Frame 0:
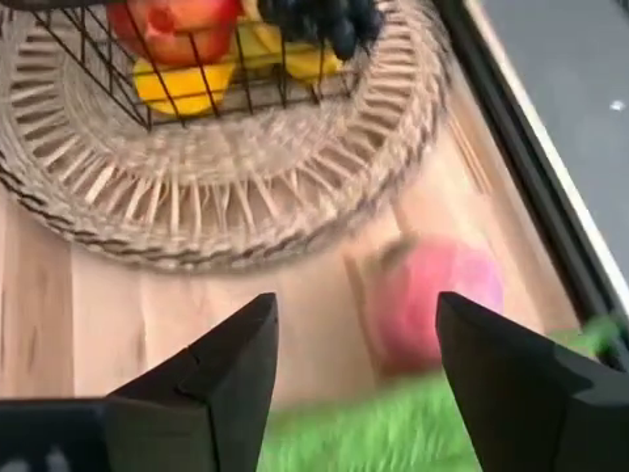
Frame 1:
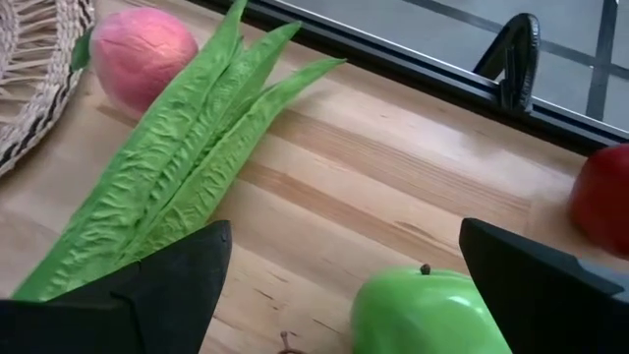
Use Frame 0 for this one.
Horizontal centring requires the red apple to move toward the right.
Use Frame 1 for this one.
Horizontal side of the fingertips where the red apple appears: right
